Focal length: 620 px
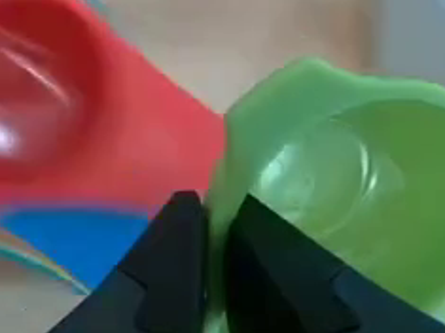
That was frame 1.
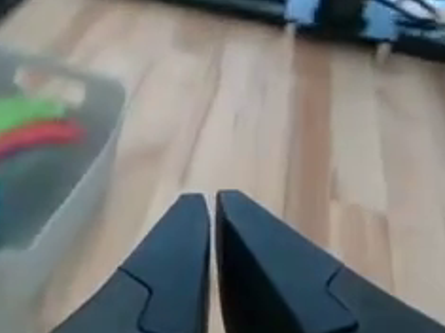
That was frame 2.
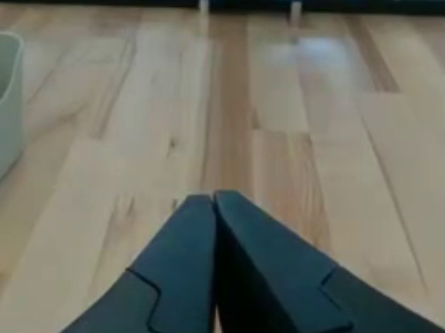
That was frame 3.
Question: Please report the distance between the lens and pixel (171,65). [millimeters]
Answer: 638

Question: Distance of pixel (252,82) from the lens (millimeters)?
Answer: 613

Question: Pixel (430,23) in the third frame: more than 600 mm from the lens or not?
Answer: yes

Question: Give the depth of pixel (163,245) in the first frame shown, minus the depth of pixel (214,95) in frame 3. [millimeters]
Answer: -498

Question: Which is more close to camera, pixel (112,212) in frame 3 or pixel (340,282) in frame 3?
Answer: pixel (340,282) in frame 3

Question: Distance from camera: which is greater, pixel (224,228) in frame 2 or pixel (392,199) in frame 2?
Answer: pixel (392,199) in frame 2

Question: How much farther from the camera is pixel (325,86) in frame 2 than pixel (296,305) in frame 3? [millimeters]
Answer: 641

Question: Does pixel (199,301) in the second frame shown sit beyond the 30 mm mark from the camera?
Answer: yes

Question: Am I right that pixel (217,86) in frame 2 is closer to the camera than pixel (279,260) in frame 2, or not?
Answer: no

